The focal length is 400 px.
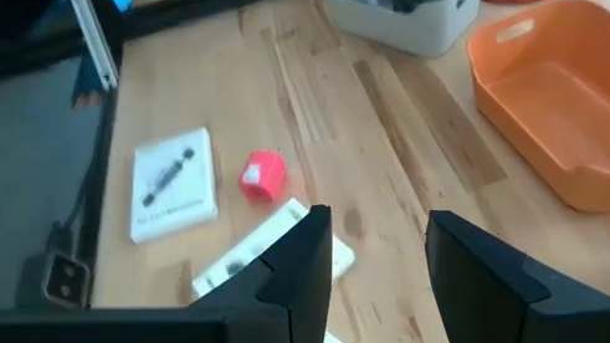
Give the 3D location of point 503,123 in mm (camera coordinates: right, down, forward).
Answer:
(191, -46, 367)

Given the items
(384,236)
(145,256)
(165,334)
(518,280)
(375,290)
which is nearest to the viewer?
(165,334)

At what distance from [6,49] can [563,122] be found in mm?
805

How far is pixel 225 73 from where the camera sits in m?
0.56

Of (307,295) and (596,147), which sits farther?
(596,147)

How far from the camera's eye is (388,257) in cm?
34.6

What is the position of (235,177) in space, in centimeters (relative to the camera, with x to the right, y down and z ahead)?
(-7.3, 0.6, 44.2)

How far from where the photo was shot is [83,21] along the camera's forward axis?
589 mm

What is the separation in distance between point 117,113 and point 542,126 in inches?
20.38

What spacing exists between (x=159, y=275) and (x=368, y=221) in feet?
0.65

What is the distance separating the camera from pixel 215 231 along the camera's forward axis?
40.6 centimetres

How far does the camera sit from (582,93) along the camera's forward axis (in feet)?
1.30

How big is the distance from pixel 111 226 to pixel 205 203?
0.357ft

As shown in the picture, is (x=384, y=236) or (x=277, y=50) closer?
(x=384, y=236)

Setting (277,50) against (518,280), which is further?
(277,50)

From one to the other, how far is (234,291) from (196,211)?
1.167ft

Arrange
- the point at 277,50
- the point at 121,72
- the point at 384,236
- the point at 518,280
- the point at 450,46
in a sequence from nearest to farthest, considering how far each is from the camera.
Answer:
the point at 518,280 → the point at 384,236 → the point at 450,46 → the point at 277,50 → the point at 121,72

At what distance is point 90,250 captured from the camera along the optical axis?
0.43 meters

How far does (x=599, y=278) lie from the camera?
29.3 centimetres

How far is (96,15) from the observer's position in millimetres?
601

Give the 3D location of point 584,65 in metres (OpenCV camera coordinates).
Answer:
(0.299, -0.113, 0.396)

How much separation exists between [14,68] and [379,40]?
579mm

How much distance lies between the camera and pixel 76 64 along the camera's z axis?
73.9cm
